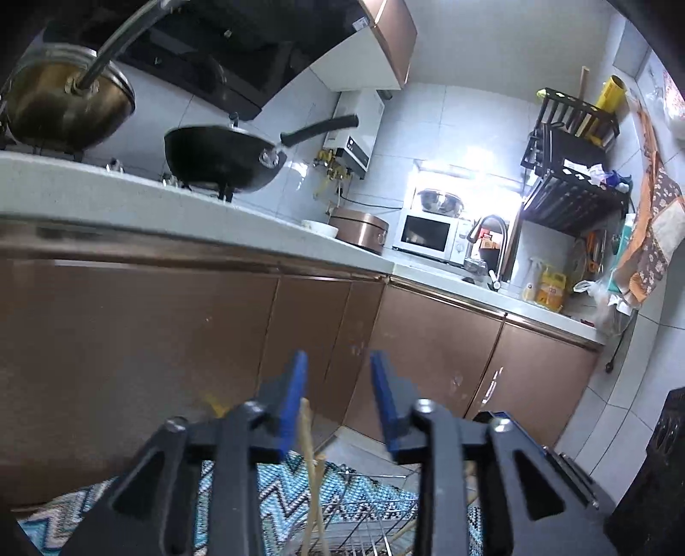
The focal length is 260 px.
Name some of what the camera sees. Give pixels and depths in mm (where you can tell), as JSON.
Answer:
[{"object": "wire basket", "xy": [368, 509]}, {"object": "zigzag mat", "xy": [274, 492], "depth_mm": 263}, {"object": "wooden chopstick", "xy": [313, 475]}]

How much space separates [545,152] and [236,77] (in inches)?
46.60

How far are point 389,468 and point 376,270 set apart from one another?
0.805 metres

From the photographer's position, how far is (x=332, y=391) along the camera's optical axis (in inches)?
30.94

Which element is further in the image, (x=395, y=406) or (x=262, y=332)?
(x=262, y=332)

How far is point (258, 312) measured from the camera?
15.09 inches

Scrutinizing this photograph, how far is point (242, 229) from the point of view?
11.84 inches

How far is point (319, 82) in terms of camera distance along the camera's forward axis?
1.043 m

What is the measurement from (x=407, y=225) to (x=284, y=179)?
729 millimetres

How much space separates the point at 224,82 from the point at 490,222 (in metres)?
1.337

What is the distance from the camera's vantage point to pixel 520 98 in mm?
1088

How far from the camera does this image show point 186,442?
0.064 m

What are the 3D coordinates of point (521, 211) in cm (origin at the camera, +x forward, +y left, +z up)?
(109.6, -95.7, 40.0)

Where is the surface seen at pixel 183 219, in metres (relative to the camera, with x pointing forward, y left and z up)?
(0.226, 0.157, 0.069)

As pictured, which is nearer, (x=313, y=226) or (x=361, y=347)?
(x=361, y=347)

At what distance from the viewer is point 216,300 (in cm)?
30.3

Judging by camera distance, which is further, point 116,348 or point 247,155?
point 247,155

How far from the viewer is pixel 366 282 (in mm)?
763
